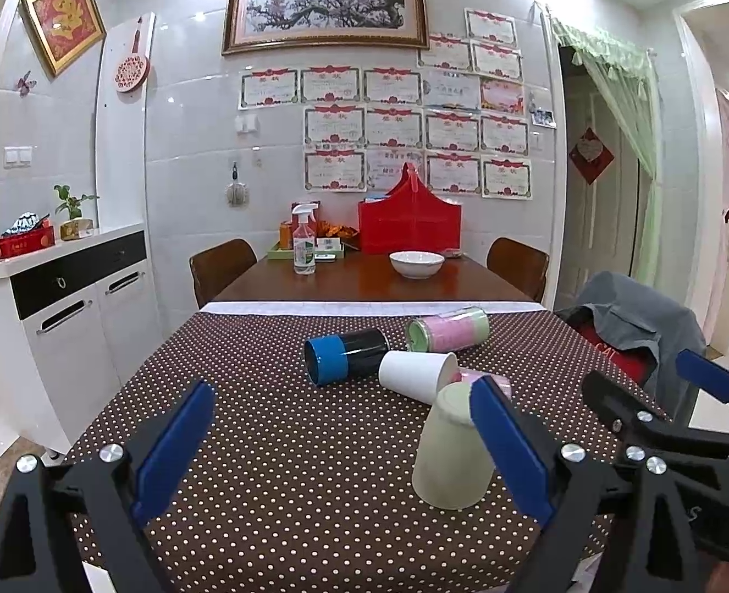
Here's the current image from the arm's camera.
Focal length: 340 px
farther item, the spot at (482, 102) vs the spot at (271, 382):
spot at (482, 102)
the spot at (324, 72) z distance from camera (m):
1.28
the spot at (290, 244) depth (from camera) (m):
1.37
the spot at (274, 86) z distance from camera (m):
1.29
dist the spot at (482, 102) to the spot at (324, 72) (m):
0.75
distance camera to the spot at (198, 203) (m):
1.44
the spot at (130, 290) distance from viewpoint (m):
1.32
